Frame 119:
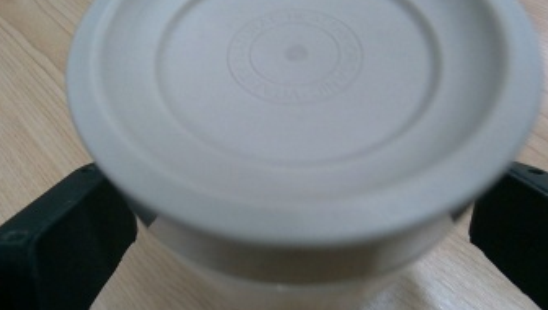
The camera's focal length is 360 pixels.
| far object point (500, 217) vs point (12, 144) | Point (12, 144) |
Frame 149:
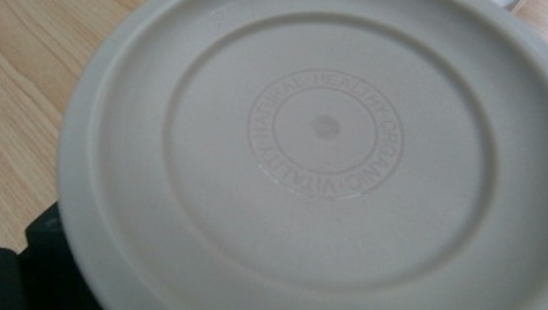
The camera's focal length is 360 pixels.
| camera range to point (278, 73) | 0.086 m |
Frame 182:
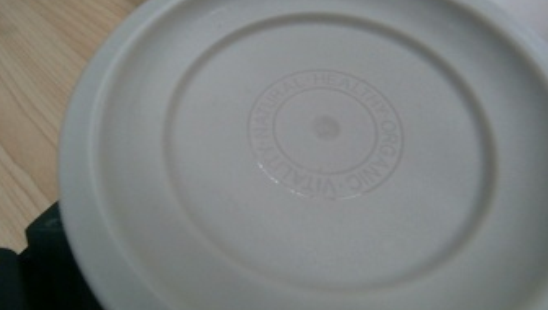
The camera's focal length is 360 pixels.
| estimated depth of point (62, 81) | 0.206 m |
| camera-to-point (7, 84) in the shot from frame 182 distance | 0.205 m |
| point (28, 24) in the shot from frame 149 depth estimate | 0.193 m |
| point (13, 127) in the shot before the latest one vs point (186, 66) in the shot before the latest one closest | Point (186, 66) in the shot before the latest one |
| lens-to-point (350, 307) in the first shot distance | 0.117 m |
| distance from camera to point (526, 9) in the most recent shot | 0.203 m |
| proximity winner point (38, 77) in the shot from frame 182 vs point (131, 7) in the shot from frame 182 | Point (38, 77) in the shot from frame 182 |
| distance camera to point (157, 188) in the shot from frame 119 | 0.062 m |
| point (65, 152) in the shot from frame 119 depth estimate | 0.153 m |
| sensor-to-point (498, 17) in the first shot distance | 0.079 m |
